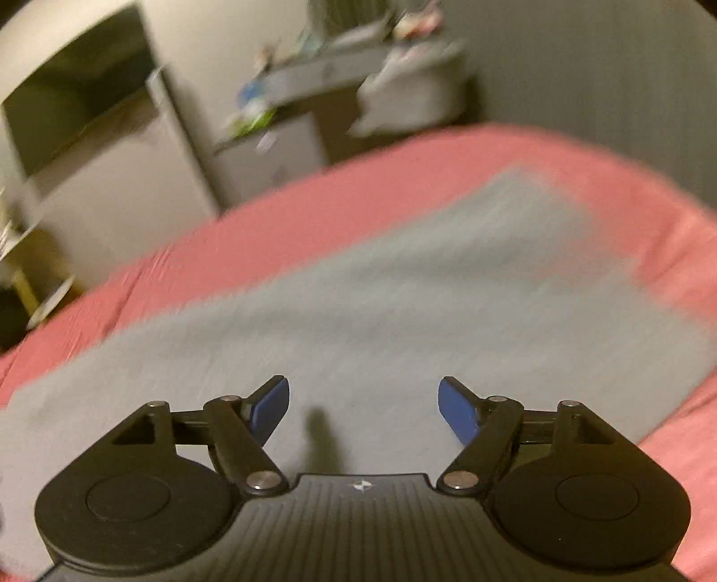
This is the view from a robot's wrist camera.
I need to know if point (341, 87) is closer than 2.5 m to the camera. Yep
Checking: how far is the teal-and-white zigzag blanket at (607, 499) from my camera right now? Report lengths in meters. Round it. Not in frame
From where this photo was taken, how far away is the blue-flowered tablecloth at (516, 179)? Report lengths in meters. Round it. Not in view
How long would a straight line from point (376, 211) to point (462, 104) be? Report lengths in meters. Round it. 1.35
